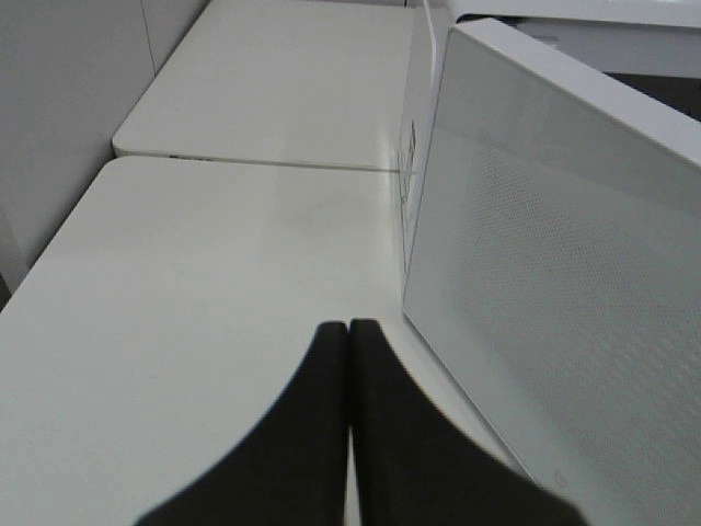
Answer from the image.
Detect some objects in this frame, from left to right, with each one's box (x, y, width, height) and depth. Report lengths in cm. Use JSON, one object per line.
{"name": "gray partition panel", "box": [0, 0, 153, 264], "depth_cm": 59.7}
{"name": "gray partition panel", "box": [405, 32, 296, 494], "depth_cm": 30.2}

